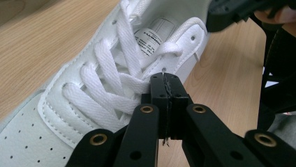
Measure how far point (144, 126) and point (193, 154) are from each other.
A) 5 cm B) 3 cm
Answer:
B
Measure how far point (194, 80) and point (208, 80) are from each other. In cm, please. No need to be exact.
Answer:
3 cm
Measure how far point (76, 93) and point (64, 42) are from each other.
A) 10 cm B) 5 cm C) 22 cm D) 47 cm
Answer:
A
